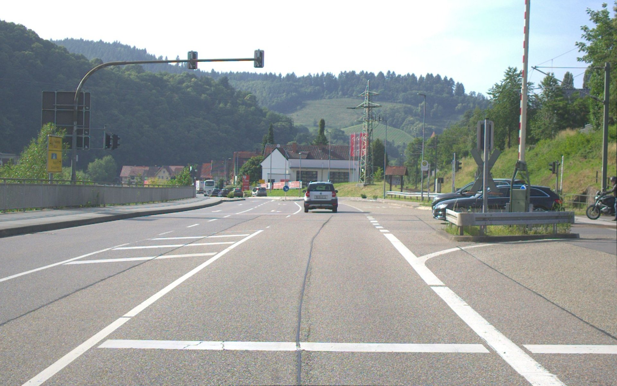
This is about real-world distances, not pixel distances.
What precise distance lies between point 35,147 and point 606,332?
40.2 meters

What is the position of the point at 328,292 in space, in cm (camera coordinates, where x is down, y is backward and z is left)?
(137, -1462, -29)

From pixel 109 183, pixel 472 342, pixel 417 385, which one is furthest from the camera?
pixel 109 183

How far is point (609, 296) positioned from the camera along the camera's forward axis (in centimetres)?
1451

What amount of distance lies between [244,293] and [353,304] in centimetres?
180

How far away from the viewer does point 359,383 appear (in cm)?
814

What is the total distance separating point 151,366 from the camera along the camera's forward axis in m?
8.80

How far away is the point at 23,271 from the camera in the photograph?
17.2 meters

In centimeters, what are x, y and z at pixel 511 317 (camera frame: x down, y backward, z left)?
(140, -1207, -225)

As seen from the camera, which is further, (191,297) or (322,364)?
(191,297)

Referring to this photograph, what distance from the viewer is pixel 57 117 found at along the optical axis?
49.5 m

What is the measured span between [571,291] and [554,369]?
6.40 m

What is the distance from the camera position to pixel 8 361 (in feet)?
29.3

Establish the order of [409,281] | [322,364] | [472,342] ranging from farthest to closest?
1. [409,281]
2. [472,342]
3. [322,364]

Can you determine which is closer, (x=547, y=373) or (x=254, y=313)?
(x=547, y=373)

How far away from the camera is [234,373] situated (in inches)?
334

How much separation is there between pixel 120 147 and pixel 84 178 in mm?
2105

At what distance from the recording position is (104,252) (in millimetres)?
21842

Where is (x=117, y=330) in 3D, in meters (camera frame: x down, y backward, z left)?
(1.37, -10.78, 1.85)

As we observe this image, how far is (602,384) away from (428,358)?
62.6 inches

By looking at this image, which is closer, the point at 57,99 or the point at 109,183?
the point at 57,99

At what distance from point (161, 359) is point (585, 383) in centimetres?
343

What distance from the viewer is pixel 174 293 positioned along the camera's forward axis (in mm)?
14274
